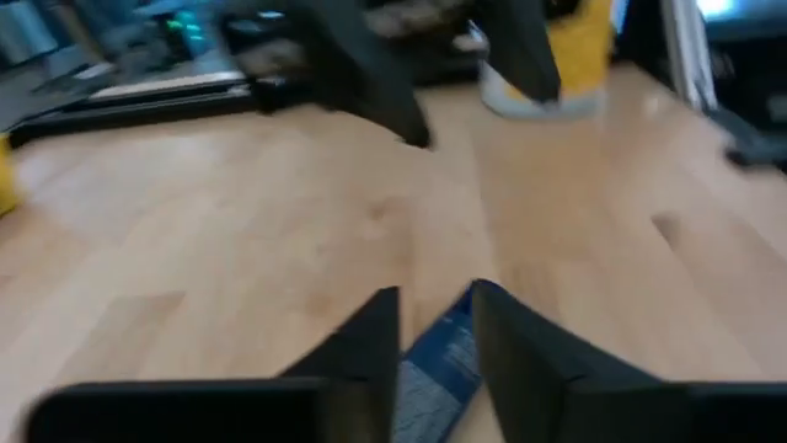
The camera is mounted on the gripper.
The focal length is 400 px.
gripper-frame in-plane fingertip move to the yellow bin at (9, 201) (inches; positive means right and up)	-14.0, -1.7
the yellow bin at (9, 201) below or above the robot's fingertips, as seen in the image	above
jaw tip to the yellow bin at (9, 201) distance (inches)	17.0
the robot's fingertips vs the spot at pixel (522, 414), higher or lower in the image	higher
